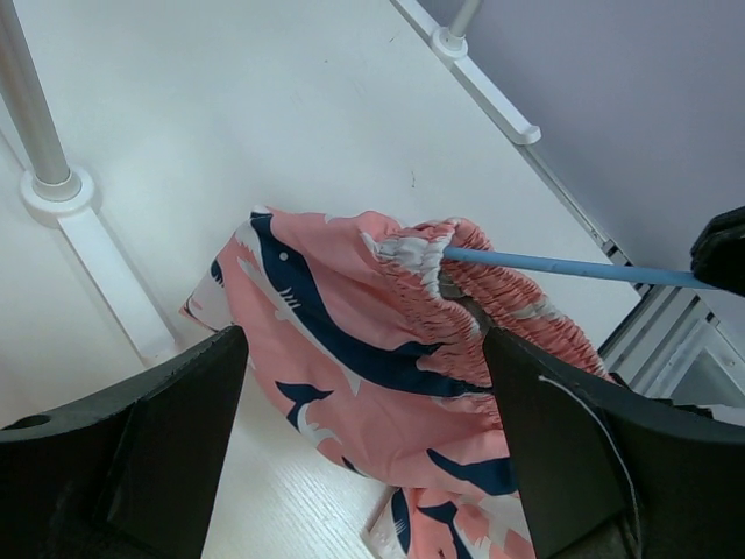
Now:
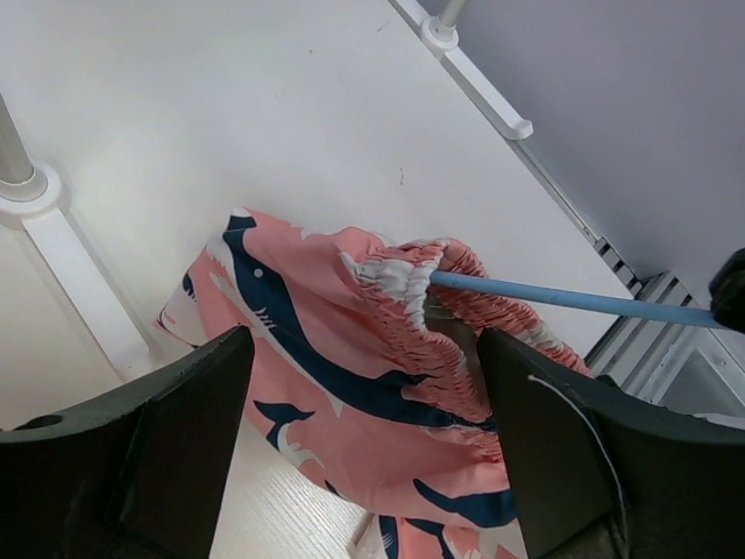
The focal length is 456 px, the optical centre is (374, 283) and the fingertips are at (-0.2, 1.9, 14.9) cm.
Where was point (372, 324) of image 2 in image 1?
[391, 298]
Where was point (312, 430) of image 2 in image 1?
[331, 408]
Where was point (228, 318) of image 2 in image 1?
[253, 301]
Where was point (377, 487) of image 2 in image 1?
[393, 459]
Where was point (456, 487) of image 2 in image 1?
[467, 454]
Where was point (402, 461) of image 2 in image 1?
[416, 432]
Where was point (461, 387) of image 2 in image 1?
[473, 350]
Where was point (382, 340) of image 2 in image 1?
[399, 313]
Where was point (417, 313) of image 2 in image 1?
[432, 283]
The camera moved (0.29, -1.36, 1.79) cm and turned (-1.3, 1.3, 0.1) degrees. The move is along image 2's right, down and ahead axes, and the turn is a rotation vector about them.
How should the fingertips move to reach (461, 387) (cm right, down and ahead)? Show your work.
In image 1: (473, 350)
Lens distortion: small
Corrected for the turn = (473, 350) rotated by (1.3, -1.3, -0.1) degrees = (462, 339)
Parallax in y = 339 - 387 = -48 px
Pixels from centre = 339 - 283 = 56 px
Depth = (focal length × move down - pixels from centre × move ahead) / parallax = (456 × (-1.36) - 56 × 1.79) / (-48) = (-620.16 - 100.24) / (-48) = -720.4 / (-48) = 15.0 cm
Right of the camera = (x - centre x) × depth / focal length = (461 - 374) × 15.0 / 456 = 2.9 cm
Down from the camera = (y - centre y) × depth / focal length = (387 - 283) × 15.0 / 456 = 3.4 cm
Offset = (right, down, depth) - fingertips = (2.9, 3.4, 15.0) - (-0.2, 1.9, 14.9) = (3.1, 1.5, 0.1) cm
Is that point where the fingertips would close? maybe
